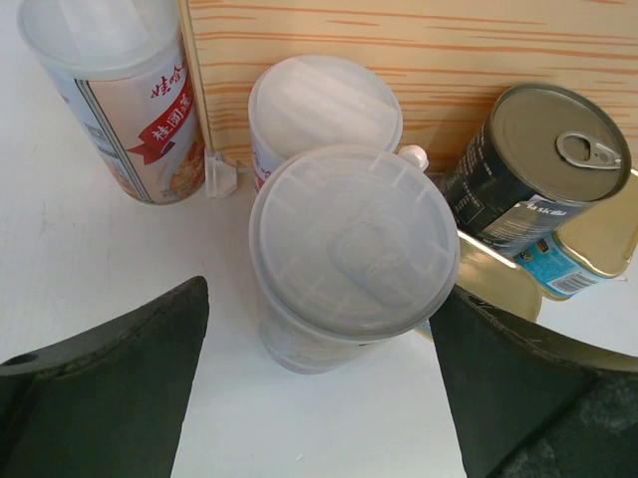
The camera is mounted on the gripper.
If you were moving the dark can near 548,154 instead, would you move it left or right, as the camera sees it, to put it dead centre?

left

A vertical line sweeps across the photo from right to left. Which does it reach last, the dark can near 548,154 or the white-lidded can near 311,102?

the white-lidded can

